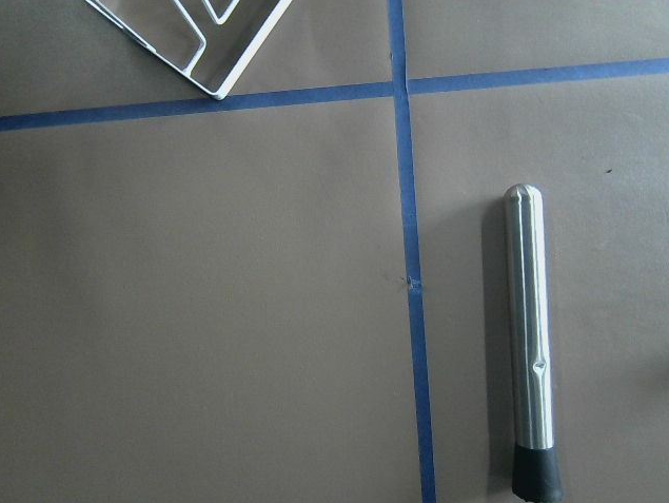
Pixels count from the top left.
Q1. Estimate the true distance between pixel (12,354) and pixel (528,124).
A1. 39.6 centimetres

Q2. how far pixel (598,456) from pixel (198,394)
A2. 28.6 centimetres

Q3. Straight-line distance, pixel (199,72) to pixel (133,455)?
A3. 27.4 centimetres

Q4. How far is pixel (199,72) from where the picture was taken?
A4. 33.4 centimetres

Q5. How far does pixel (598,456) lie from the point of view of this shot?
A5. 34.3 centimetres

